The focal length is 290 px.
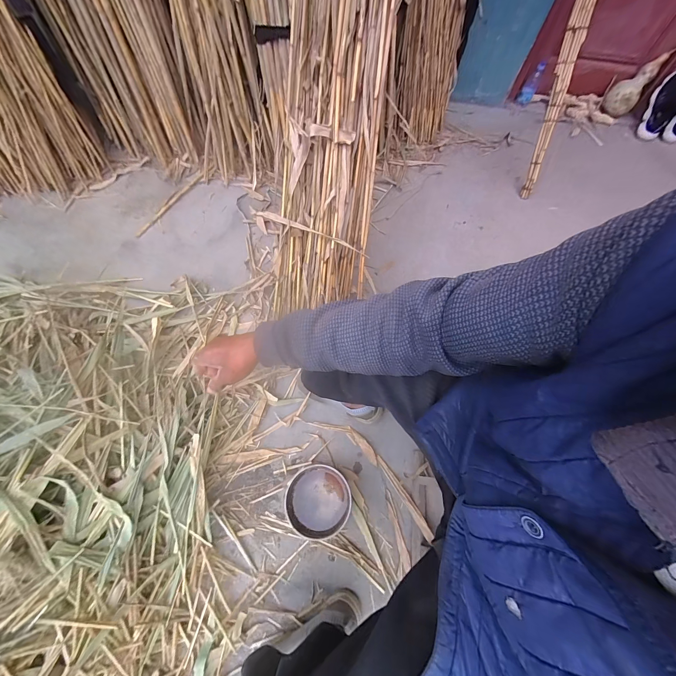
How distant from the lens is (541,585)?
0.203 meters

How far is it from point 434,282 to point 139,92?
1.419 meters

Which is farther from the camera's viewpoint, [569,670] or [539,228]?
[539,228]

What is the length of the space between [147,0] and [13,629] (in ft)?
5.427

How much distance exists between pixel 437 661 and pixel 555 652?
0.179 m

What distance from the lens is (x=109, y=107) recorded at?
1158 millimetres

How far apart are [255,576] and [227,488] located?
21.3 centimetres

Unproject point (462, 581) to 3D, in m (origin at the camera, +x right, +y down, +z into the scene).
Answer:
(0.148, 0.289, 0.348)

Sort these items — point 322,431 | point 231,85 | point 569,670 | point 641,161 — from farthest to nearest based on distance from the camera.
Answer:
1. point 641,161
2. point 231,85
3. point 322,431
4. point 569,670

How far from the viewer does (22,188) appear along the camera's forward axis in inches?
44.22

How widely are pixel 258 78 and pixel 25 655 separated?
1.598m

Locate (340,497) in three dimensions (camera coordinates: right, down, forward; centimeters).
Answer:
(0.6, 41.2, 75.5)

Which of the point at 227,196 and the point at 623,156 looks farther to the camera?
the point at 623,156

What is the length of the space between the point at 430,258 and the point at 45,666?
135.4 centimetres

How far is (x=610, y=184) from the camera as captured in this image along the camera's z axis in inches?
48.69

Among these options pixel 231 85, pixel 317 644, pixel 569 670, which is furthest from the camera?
pixel 231 85

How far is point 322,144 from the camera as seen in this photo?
2.072 ft

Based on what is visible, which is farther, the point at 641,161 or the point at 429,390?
the point at 641,161

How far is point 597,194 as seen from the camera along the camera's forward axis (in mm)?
1205

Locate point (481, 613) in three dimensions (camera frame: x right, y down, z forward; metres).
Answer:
(0.163, 0.313, 0.333)

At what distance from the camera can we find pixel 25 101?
97.4cm

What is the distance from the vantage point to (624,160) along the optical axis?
1.319 m

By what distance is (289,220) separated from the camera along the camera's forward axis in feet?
2.419
